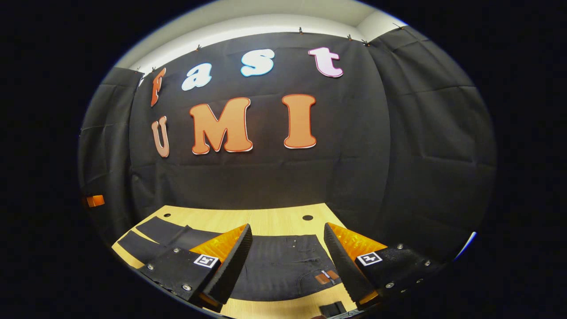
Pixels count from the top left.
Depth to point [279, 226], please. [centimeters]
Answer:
Around 61.3 cm.
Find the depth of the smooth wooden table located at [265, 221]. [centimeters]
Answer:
Around 66.2 cm.
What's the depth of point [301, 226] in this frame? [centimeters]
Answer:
Around 59.9 cm.
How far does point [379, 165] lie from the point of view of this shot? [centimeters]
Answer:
Around 72.8 cm.
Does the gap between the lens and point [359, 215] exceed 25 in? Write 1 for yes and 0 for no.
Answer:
1
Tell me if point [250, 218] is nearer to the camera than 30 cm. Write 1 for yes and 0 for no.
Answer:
0
